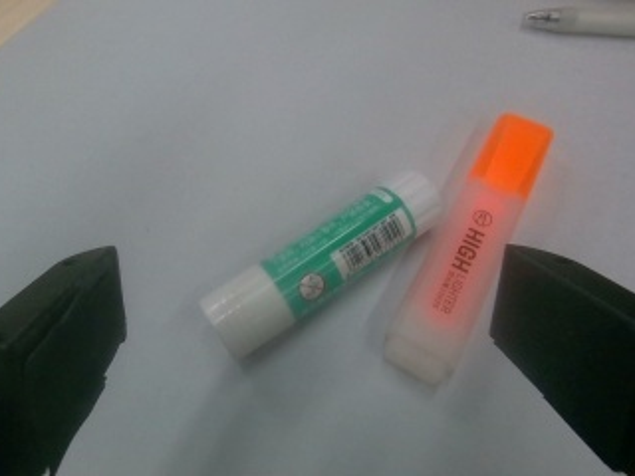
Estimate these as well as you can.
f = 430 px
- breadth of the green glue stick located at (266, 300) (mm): 22
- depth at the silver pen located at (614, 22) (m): 0.21
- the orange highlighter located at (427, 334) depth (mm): 147
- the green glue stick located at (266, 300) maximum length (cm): 9
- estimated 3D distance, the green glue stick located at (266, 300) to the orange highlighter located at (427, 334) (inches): 2
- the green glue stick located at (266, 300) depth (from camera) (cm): 15
